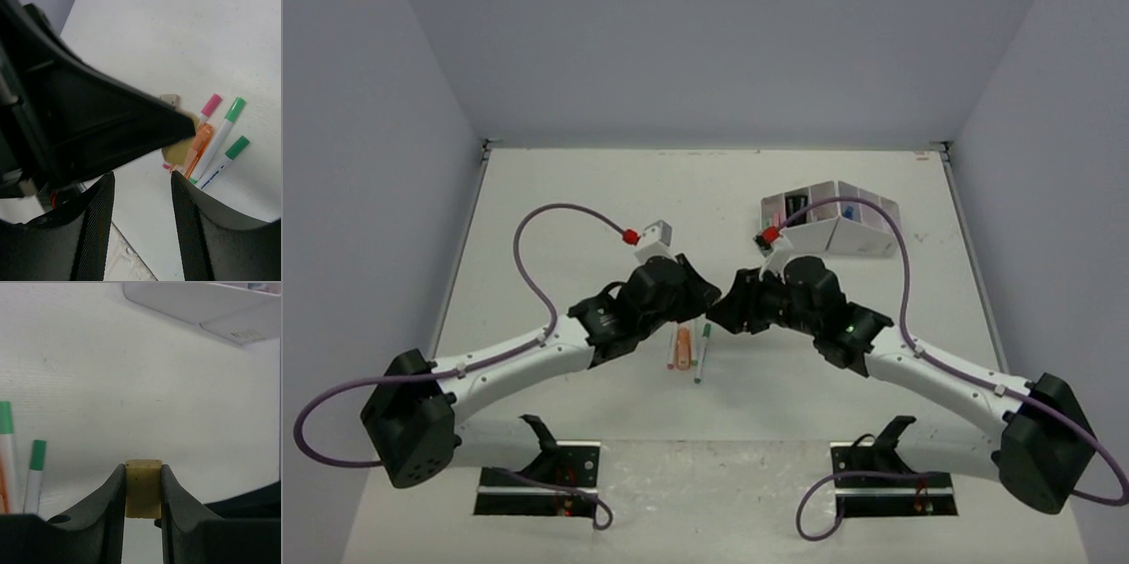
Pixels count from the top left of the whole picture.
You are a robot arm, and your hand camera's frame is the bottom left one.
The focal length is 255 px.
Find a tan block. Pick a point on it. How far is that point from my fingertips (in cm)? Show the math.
Where the fingertips would meet: at (141, 483), depth ≈ 14.8 cm
Tan block: at (142, 493), depth ≈ 14.0 cm
Forward = object depth − fingertip depth = 14.0 − 14.8 = -0.8 cm
Right of the fingertips ≈ 0.1 cm
Down from the fingertips ≈ 0.4 cm
Distance = √(forward² + right² + down²) = √((-0.8)² + 0.1² + 0.4²) = 0.9 cm
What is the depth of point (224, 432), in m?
0.470
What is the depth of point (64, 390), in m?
0.272
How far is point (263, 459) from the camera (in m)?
0.575
